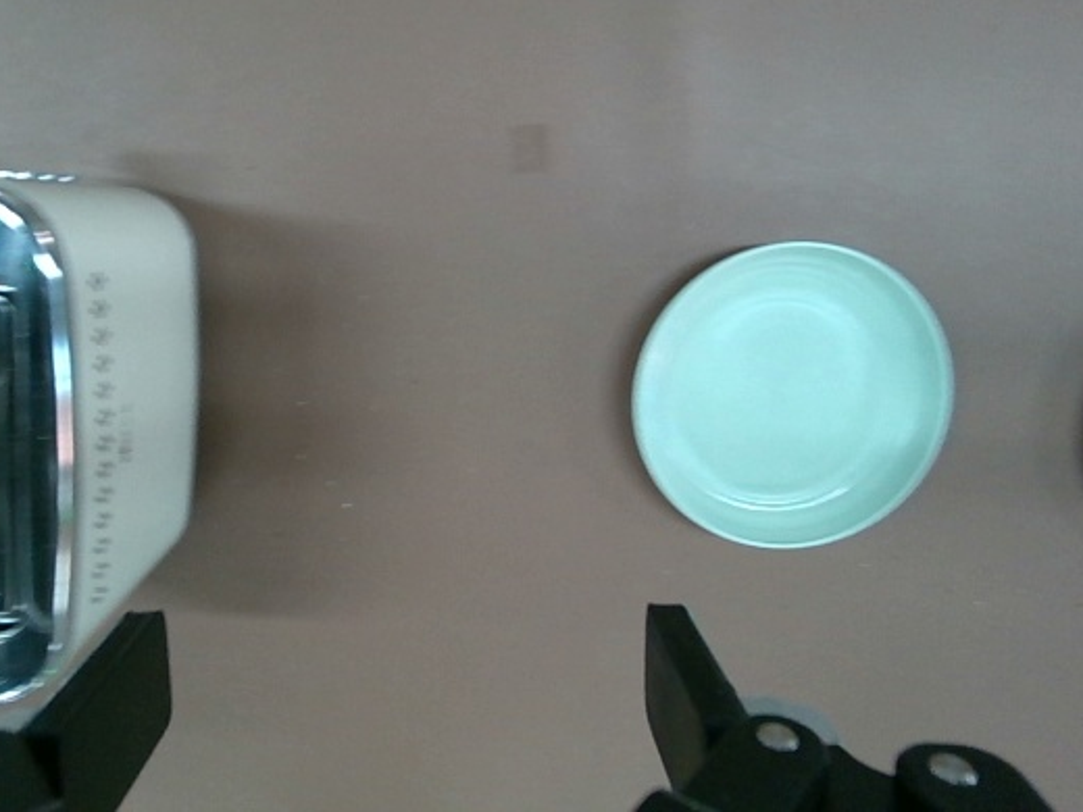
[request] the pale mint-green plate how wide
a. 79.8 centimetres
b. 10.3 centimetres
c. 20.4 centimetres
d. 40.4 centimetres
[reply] c. 20.4 centimetres
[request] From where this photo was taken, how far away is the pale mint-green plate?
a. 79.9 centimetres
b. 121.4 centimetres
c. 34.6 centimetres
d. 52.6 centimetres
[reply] d. 52.6 centimetres
